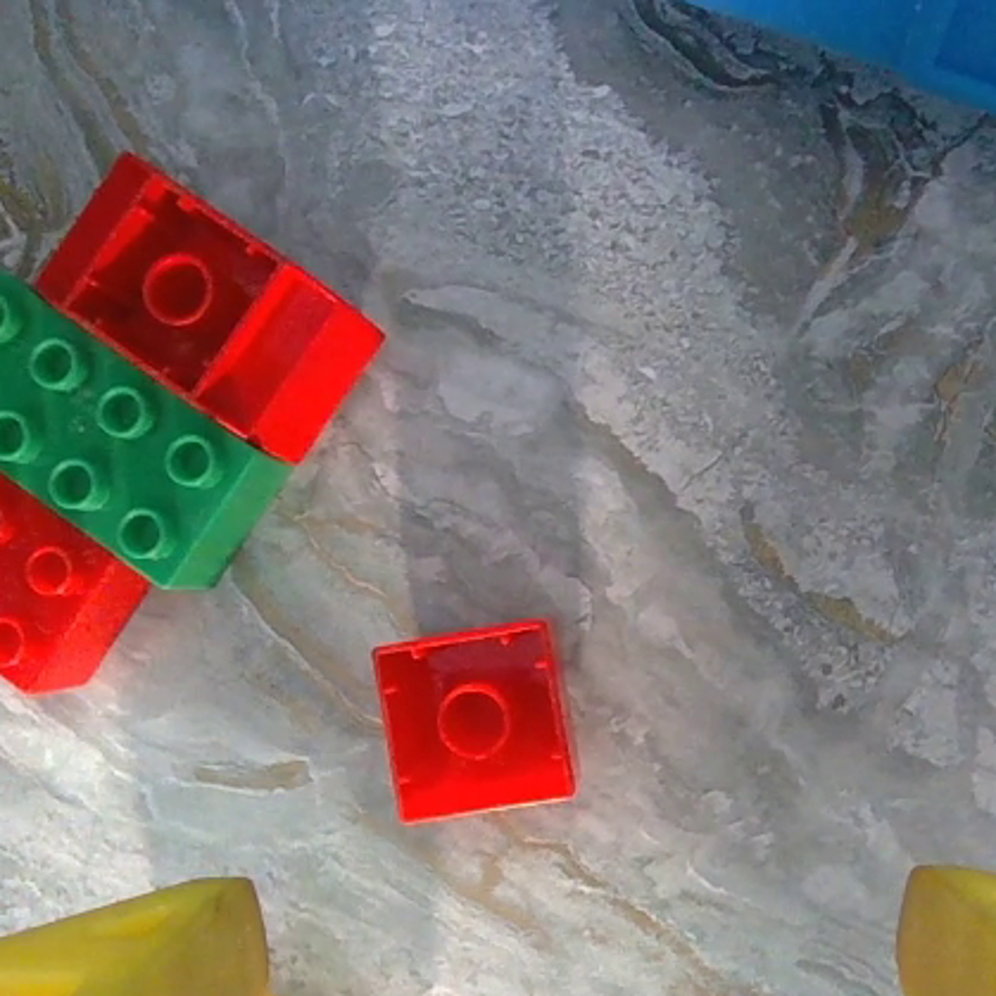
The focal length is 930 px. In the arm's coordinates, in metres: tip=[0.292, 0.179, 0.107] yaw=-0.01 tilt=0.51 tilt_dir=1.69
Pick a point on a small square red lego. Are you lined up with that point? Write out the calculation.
Small square red lego: at (474, 719)
Where the gripper would land: (614, 773)
Offset right in the image ~ -0.024 m
Offset up in the image ~ 0.014 m
Image right, in the arm's axes = (cos(yaw), sin(yaw)) = (cos(-0.01), sin(-0.01)) = (1.000, -0.010)
Image up, in the arm's axes = (-sin(yaw), cos(yaw)) = (0.010, 1.000)
Move = offset right * image right + offset up * image up = -0.024 * (1.000, -0.010) + 0.014 * (0.010, 1.000) = (-0.024, 0.014) m
Target = tip + move = (0.292, 0.179) + (-0.024, 0.014) = (0.268, 0.193) m
Distance to move = sqrt((-0.024)**2 + 0.014**2) = 0.028 m
Lined up (within 0.02 m)? 0.028 >= 0.02, so no
